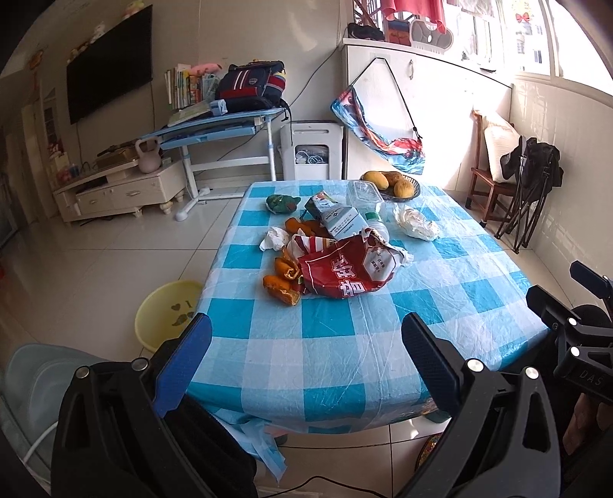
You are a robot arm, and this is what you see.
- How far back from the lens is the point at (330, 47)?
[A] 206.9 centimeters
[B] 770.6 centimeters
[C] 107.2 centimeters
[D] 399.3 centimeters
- C
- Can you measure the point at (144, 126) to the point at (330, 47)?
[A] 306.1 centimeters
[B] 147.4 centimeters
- B
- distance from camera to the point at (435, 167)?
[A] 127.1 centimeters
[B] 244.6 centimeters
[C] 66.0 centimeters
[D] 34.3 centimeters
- A
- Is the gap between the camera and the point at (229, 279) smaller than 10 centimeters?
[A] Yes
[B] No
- B
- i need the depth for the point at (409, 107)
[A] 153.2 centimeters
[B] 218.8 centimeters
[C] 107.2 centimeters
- C
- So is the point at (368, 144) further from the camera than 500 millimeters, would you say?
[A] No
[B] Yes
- B
